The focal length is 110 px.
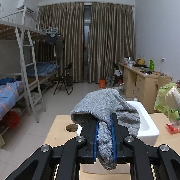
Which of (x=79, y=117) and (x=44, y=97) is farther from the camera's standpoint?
(x=44, y=97)

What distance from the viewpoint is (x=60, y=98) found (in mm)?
2570

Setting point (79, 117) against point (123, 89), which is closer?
point (79, 117)

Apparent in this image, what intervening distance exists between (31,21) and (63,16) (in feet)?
3.50

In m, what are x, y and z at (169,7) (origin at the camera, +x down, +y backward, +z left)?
(-1.523, -1.294, -1.408)

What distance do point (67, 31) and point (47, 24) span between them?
803 millimetres

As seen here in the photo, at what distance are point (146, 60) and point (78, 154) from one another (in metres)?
2.95

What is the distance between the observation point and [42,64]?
3196mm

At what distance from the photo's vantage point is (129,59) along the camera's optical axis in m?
3.03

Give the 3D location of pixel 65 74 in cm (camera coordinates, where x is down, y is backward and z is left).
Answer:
(-41.8, -307.0, 68.3)

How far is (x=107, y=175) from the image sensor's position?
0.26 m

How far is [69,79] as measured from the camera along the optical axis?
312.3 cm

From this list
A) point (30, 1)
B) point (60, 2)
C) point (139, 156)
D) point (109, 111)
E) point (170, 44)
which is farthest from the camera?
point (60, 2)

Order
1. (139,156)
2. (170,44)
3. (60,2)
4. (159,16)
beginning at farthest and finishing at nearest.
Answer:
(60,2)
(159,16)
(170,44)
(139,156)

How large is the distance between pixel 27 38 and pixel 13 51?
50.0 centimetres

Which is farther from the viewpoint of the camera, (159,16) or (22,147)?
(159,16)

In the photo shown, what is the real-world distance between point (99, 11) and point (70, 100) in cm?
280.3

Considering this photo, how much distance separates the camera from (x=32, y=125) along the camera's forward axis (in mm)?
1556

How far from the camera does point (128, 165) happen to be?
23.8cm

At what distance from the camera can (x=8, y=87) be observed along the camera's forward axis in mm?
1141

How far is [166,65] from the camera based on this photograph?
5.728ft

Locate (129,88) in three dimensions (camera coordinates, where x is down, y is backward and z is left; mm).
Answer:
(-33, -2502, -887)

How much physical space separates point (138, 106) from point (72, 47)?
343.8cm
